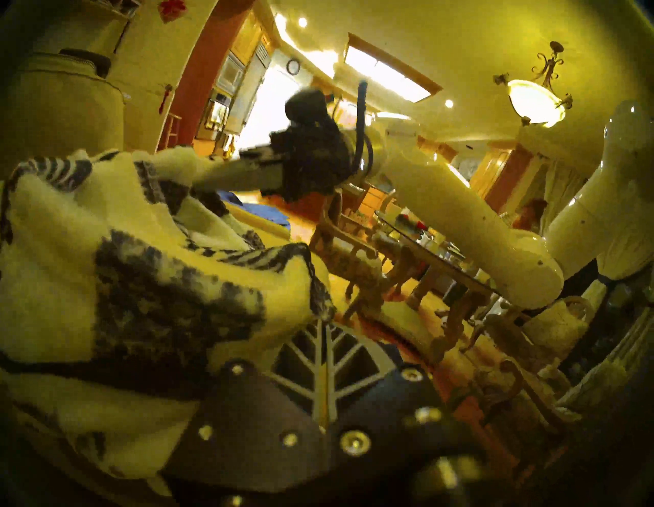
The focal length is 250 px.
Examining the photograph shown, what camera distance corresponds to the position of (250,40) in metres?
3.022

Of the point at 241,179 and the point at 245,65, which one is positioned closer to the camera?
the point at 241,179

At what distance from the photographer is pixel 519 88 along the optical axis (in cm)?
143.1

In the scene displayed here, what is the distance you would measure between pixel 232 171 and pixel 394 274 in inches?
70.66

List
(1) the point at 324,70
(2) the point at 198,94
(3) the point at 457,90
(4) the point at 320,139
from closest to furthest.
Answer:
(4) the point at 320,139, (2) the point at 198,94, (3) the point at 457,90, (1) the point at 324,70

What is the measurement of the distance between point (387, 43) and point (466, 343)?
379.8 cm

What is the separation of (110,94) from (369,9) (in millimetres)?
3160

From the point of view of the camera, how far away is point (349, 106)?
513.6 cm

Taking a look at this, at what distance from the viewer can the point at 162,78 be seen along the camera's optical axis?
193.9 cm

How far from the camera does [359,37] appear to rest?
10.182ft

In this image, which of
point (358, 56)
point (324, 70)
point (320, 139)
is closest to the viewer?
point (320, 139)

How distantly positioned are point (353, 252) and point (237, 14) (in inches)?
132.03

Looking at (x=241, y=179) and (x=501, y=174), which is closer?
(x=241, y=179)

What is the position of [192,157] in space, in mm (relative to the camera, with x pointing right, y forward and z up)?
(-156, 274, 113)

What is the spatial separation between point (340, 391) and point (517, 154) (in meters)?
4.399

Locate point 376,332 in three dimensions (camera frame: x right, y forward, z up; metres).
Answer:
(0.381, 1.847, -0.587)

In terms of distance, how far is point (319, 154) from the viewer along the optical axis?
26.7 centimetres

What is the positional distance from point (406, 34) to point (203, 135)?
2.894 meters

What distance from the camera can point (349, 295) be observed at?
6.818 ft

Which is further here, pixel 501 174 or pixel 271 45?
pixel 271 45

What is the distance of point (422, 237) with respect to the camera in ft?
6.167

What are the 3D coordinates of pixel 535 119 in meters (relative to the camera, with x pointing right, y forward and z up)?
(1.587, 1.557, 1.023)

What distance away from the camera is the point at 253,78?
3860mm
